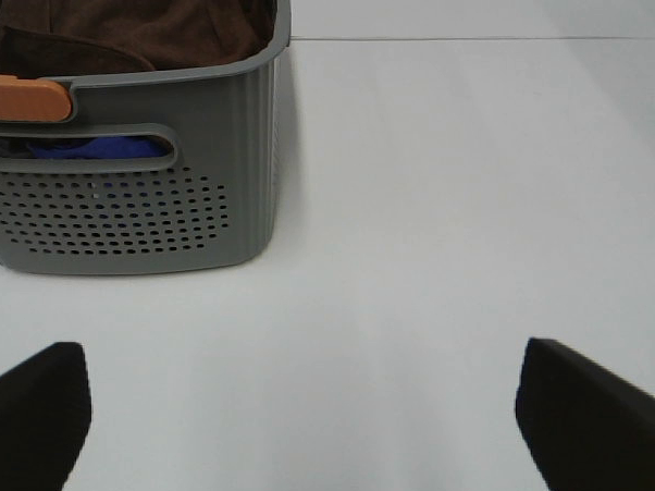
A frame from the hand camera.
How much should the end effector move right or left, up or down, and forward or back to get to the orange grip at x=13, y=100, in centimetres?
15.3 cm to the left, 3.8 cm up, 19.8 cm forward
